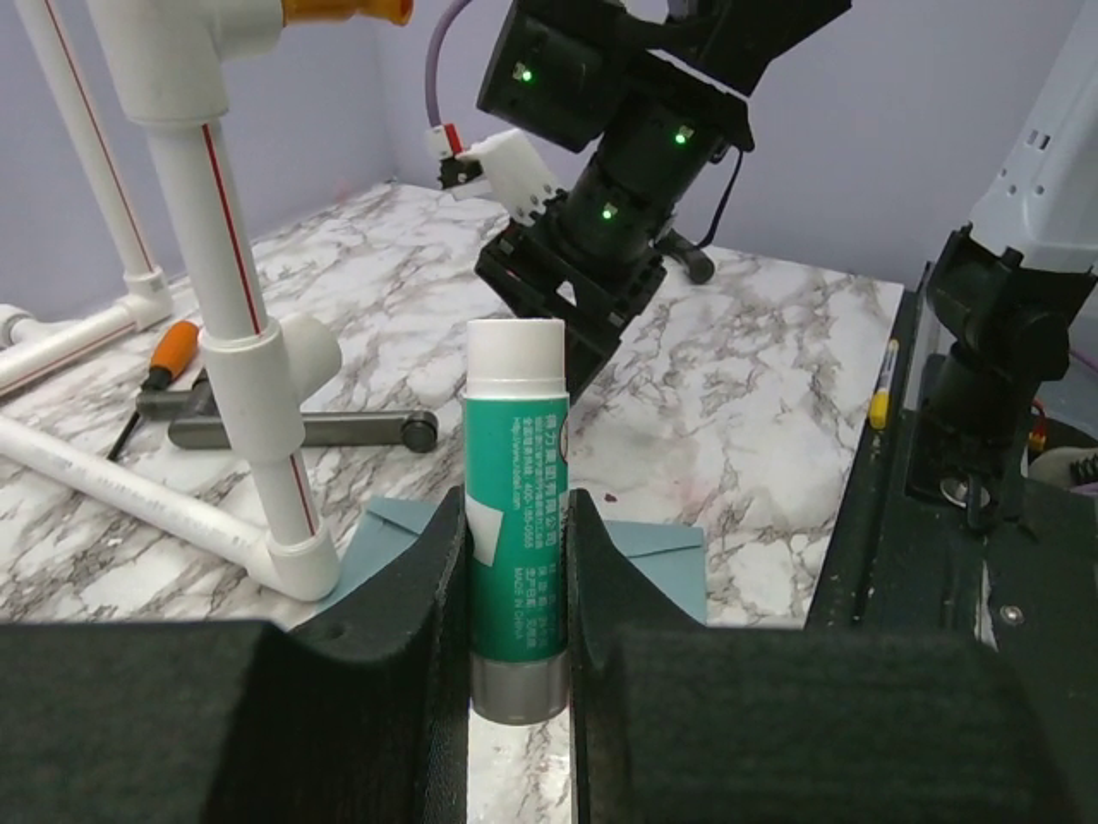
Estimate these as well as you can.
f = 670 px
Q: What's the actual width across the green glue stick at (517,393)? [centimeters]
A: 1.7 cm.
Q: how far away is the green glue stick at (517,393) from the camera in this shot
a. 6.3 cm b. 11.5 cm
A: b
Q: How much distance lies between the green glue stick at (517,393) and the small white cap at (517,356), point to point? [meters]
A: 0.006 m.
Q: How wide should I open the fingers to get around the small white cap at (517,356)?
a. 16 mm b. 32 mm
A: a
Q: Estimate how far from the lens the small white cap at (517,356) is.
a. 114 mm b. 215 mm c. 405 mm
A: a
